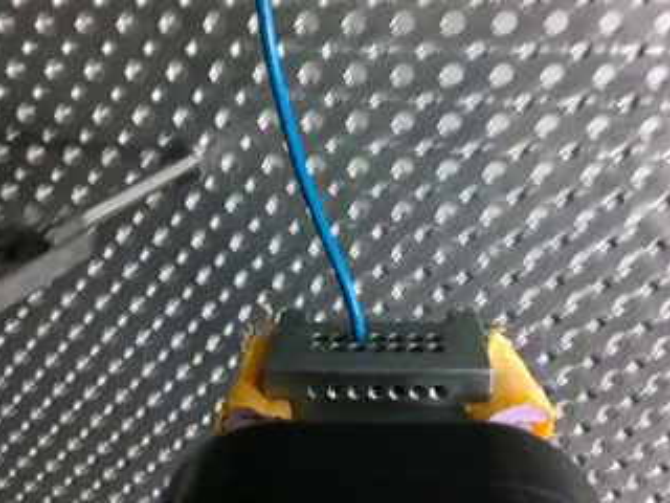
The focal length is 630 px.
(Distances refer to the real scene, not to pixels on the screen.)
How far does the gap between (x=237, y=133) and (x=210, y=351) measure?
0.121 meters

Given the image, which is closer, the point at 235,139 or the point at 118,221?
the point at 235,139

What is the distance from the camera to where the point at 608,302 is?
0.919 feet

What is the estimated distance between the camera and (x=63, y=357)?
0.365 m

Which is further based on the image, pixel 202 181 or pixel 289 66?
pixel 202 181

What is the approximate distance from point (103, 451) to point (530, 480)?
36.7 cm

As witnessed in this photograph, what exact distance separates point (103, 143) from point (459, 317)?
23.4 cm

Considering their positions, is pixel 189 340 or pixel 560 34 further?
pixel 189 340

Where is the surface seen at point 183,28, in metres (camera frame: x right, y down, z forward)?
(-0.065, -0.095, 0.277)

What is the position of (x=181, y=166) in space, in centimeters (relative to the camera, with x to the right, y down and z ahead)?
(-6.8, -3.7, 28.4)

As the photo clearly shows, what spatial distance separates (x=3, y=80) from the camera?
0.307 m

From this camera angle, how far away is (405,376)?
0.111 meters

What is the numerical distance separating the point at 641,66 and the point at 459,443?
215 millimetres

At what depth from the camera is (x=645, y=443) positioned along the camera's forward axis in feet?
0.994

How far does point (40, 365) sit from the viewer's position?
1.218ft

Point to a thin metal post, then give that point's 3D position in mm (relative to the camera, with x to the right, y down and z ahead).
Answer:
(118,200), at (-79, -19, 237)

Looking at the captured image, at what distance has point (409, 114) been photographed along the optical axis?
0.882 ft

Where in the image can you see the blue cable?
(306,177)

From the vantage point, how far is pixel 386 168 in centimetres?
28.0
